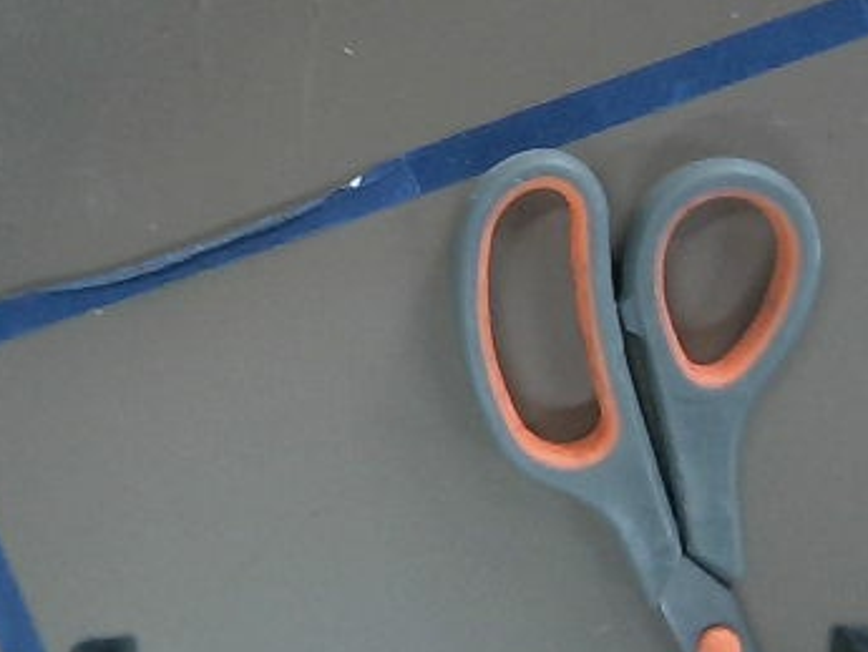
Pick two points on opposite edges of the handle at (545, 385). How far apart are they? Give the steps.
True span ≈ 3.3 cm
Endpoints: (479, 399), (627, 368)
Span in pixels = √((627 − 479)² + (399 − 368)²) = 151 px
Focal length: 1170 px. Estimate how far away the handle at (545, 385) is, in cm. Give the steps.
Depth = focal length × true span ÷ span in pixels = 1170 × 3.3 ÷ 151 = 25.6 cm
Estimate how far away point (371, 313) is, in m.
0.255
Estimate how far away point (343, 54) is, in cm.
24.5
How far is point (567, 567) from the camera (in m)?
0.267
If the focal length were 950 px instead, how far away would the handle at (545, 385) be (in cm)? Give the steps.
Depth = focal length × true span ÷ span in pixels = 950 × 3.3 ÷ 151 = 20.8 cm
